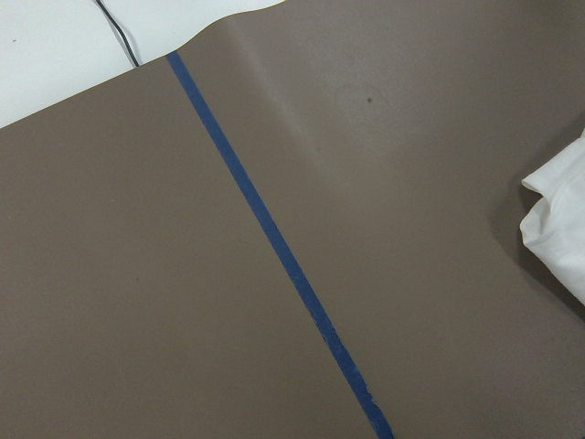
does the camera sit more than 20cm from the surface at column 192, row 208 Yes.
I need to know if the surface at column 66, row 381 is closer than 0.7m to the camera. Yes.
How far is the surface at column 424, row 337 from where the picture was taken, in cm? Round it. 29cm.
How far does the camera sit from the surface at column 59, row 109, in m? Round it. 0.33m.
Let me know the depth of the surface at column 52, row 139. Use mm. 328mm.
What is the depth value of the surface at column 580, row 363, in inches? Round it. 11in.
